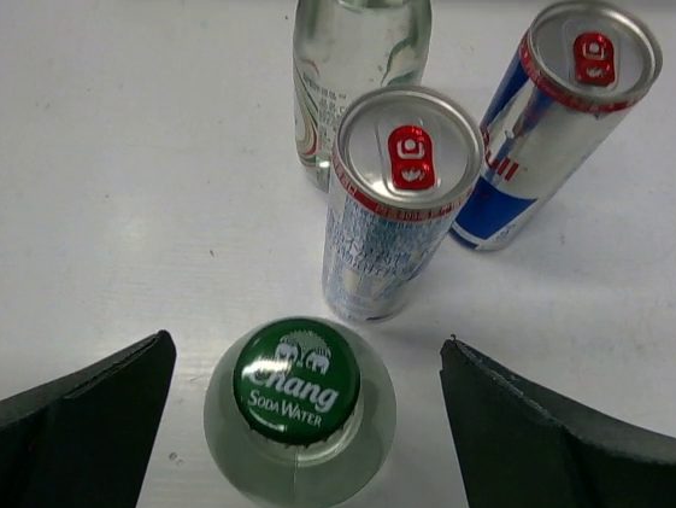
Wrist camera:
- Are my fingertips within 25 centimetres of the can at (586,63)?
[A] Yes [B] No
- A
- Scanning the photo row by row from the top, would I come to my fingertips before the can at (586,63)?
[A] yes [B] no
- B
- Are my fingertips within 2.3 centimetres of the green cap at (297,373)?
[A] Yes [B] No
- B
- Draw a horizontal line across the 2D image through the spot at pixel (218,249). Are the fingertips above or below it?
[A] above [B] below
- B
